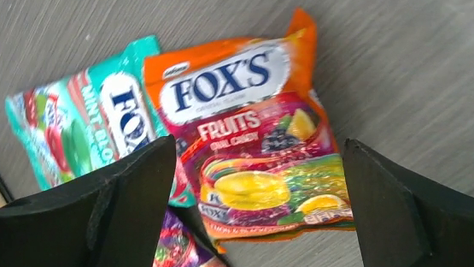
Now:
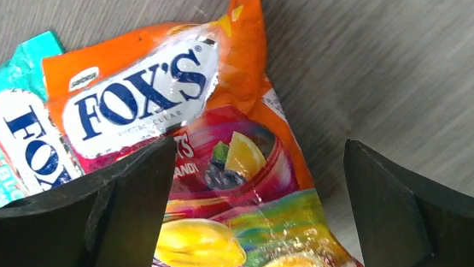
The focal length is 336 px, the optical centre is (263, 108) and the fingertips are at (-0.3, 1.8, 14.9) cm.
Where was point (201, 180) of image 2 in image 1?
[258, 146]
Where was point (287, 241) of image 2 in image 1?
[321, 185]
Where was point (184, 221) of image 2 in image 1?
[245, 172]
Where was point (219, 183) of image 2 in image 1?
[277, 145]
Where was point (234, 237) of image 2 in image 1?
[283, 182]
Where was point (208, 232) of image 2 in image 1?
[263, 180]
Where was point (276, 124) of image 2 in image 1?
[318, 110]
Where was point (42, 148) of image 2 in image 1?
[133, 118]
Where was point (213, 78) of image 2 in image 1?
[284, 72]
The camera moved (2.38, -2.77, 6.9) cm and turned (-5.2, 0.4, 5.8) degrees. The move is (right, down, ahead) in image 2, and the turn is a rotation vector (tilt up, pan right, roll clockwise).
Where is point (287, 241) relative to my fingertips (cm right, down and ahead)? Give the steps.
In image 1: (321, 185)
Lens distortion: small
With the camera's turn undone = (321, 185) rotated by (5.2, -0.4, -5.8) degrees = (324, 147)
Disparity in y = 147 - 241 = -94 px
Pixels from centre = 147 - 108 = 39 px
Depth = (focal length * move down - pixels from centre * move ahead) / disparity = (336 * (-2.77) - 39 * 6.9) / (-94) = (-930.72 - 269.1) / (-94) = -1199.82 / (-94) = 12.8 cm
Right of the camera = (x - centre x) * depth / focal length = (287 - 263) * 12.8 / 336 = 0.9 cm
Down from the camera = (y - centre y) * depth / focal length = (241 - 108) * 12.8 / 336 = 5.1 cm
Offset = (right, down, depth) - fingertips = (0.9, 5.1, 12.8) - (-0.3, 1.8, 14.9) = (1.2, 3.3, -2.1) cm
If I closed now, would that point be between the fingertips? maybe
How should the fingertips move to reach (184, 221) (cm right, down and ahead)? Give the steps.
In image 1: (245, 172)
Lens distortion: small
With the camera's turn undone = (245, 172) rotated by (5.2, -0.4, -5.8) degrees = (248, 143)
Disparity in y = 143 - 221 = -78 px
Pixels from centre = 143 - 108 = 35 px
Depth = (focal length * move down - pixels from centre * move ahead) / disparity = (336 * (-2.77) - 35 * 6.9) / (-78) = (-930.72 - 241.5) / (-78) = -1172.22 / (-78) = 15.0 cm
Right of the camera = (x - centre x) * depth / focal length = (184 - 263) * 15.0 / 336 = -3.5 cm
Down from the camera = (y - centre y) * depth / focal length = (221 - 108) * 15.0 / 336 = 5.0 cm
Offset = (right, down, depth) - fingertips = (-3.5, 5.0, 15.0) - (-0.3, 1.8, 14.9) = (-3.2, 3.2, 0.1) cm
If I closed now, would that point be between the fingertips? no
